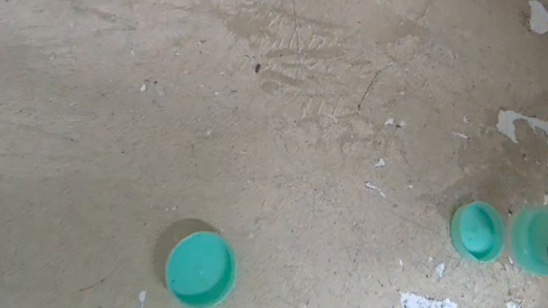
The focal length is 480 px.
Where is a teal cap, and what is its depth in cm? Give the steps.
Position in the image: (201, 262)
Edges: (166, 269), (235, 269)
Apparent span = 235 - 166 = 69 px
Real span: about 2.6 cm
Depth = focal length * real span / apparent span = 480 * 2.6 / 69 = 18.1 cm
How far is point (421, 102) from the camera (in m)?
0.244
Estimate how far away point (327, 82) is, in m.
0.227
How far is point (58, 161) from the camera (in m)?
0.179
